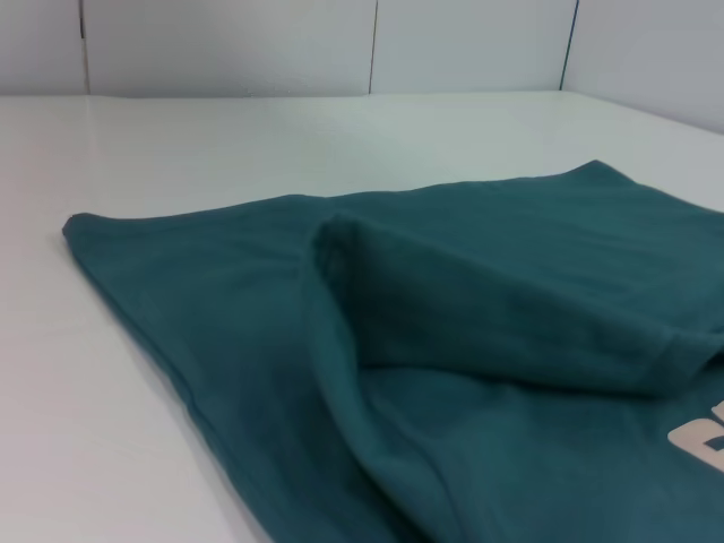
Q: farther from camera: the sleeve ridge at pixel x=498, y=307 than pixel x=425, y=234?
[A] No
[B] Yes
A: A
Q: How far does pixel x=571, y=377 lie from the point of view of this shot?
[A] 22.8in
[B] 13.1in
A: B
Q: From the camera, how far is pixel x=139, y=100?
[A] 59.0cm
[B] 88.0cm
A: B
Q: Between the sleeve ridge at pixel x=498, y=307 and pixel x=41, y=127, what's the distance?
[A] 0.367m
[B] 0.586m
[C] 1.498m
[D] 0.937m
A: B
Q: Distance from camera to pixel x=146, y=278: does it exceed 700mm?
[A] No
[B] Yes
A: A
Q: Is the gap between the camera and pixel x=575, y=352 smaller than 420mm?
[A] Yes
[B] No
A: A
